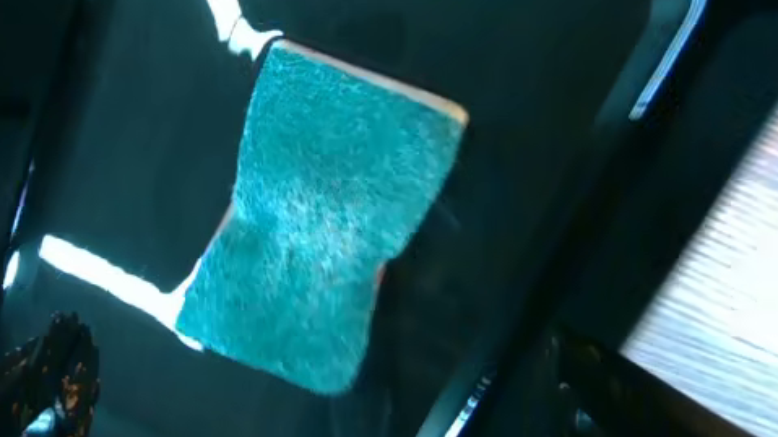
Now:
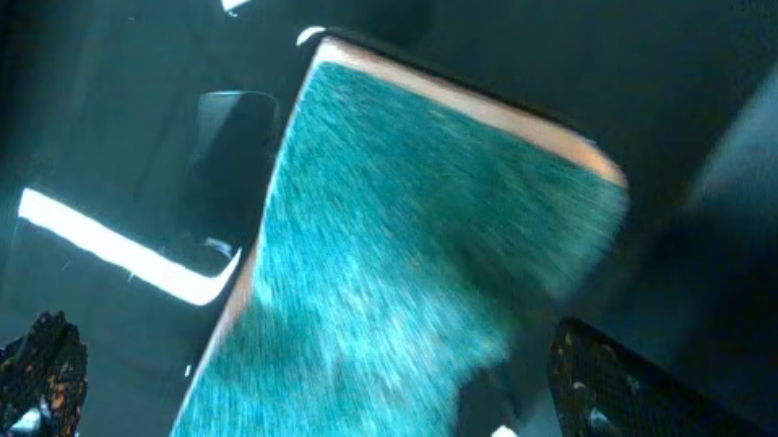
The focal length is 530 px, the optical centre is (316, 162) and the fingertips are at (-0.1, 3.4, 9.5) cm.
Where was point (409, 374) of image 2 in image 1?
[337, 258]
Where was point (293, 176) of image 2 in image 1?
[257, 121]
